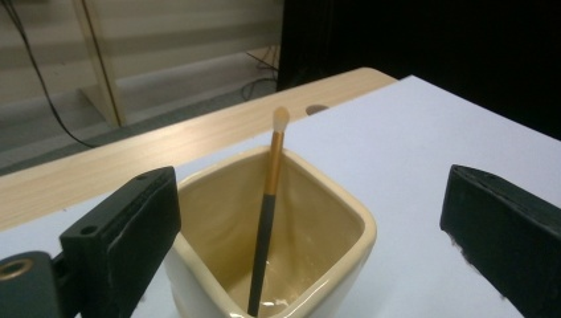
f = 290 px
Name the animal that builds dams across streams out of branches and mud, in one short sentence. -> The beaver builds dams out of branches and mud.
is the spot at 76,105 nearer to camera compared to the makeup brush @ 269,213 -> no
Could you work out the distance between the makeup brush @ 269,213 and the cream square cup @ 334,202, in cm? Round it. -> Straight line: 4 cm.
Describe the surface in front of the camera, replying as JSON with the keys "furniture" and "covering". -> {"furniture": "light wood table", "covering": "white sheet"}
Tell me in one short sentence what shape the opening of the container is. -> The container's opening is square with rounded corners.
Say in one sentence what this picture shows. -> A slim brush stands in a cream ceramic cup between the two dark jaws of a gripper, above a table with a white covering.
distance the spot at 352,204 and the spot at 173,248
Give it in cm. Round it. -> Roughly 8 cm.
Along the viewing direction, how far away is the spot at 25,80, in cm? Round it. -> 103 cm or so.
